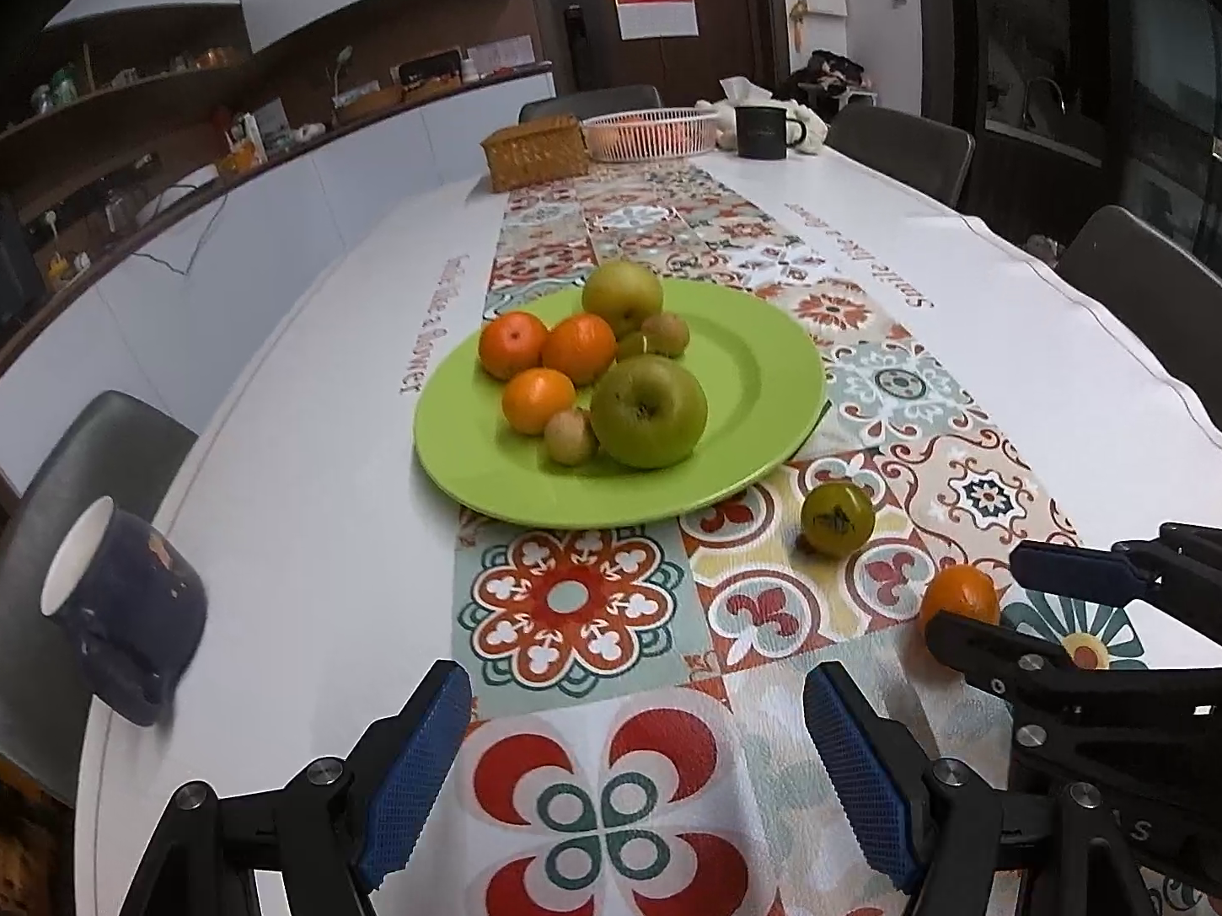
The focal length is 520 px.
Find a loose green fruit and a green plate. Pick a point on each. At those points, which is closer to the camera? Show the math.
Loose green fruit: pixel (835, 519), depth ≈ 18.3 cm
Green plate: pixel (746, 380), depth ≈ 26.4 cm
Depths: 18.3 < 26.4
Answer: loose green fruit
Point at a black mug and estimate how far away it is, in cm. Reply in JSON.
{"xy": [759, 130], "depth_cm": 63.3}
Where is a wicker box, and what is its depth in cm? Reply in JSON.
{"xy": [535, 152], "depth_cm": 64.2}
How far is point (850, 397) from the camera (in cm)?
26.0
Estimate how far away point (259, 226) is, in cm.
96.0
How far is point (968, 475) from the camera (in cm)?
21.7
